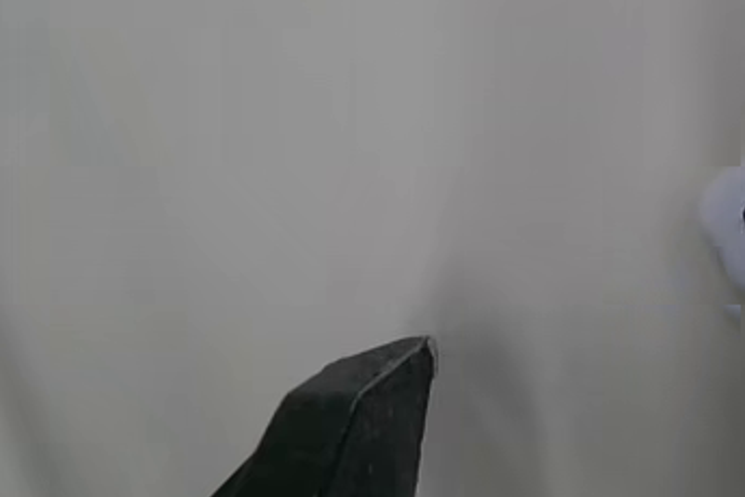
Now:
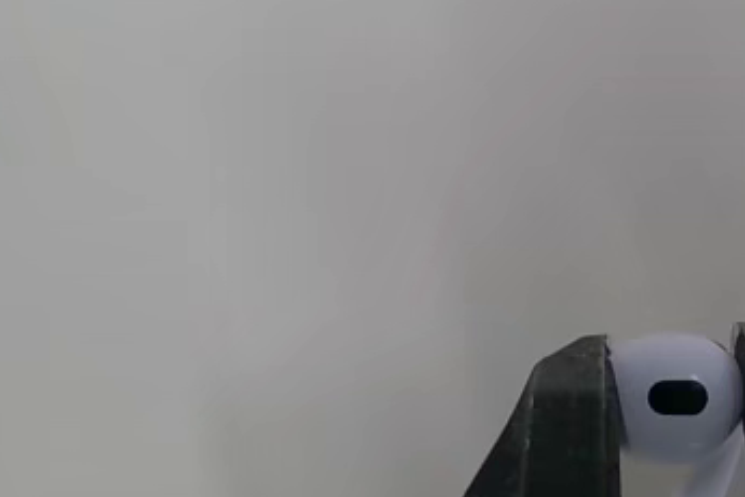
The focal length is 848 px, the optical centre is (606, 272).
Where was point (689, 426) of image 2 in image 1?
moved
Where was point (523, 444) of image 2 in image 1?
on the gripper
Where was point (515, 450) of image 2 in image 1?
on the gripper
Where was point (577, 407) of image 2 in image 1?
on the gripper
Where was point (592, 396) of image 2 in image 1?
on the gripper
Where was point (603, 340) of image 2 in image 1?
moved
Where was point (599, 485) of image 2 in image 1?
on the gripper
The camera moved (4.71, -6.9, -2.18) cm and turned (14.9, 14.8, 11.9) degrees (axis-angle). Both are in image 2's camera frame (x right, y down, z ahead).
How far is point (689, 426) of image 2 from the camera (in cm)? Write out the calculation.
In image 1: it moved, so can't triangulate
Depth ~ 9.6 cm
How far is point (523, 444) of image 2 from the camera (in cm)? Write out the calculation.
In image 1: it moves with the camera, so can't triangulate
Depth ~ 7.4 cm
